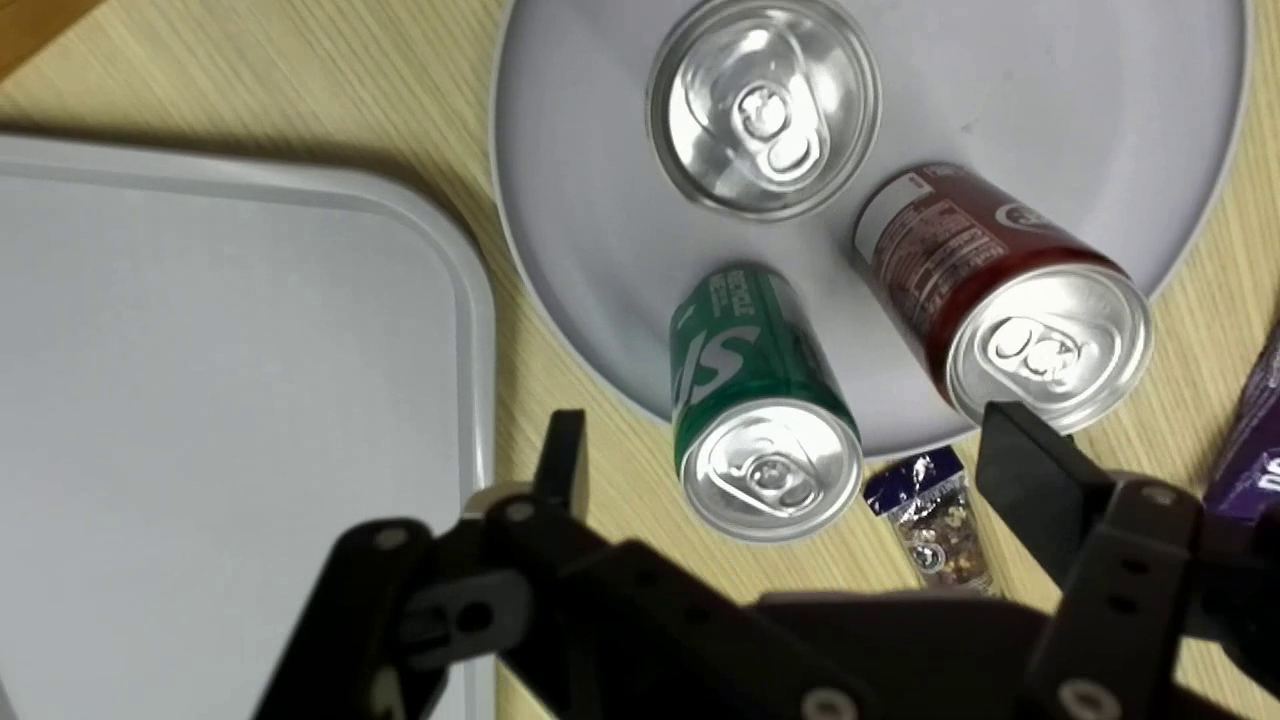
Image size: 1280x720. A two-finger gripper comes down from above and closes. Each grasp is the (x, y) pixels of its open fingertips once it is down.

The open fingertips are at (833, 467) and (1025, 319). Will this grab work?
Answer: No

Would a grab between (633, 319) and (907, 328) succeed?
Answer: No

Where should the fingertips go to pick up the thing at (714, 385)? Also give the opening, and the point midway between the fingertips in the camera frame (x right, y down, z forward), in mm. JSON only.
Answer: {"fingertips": [[645, 439], [876, 394]], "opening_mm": 77, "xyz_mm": [37, 22, 239]}

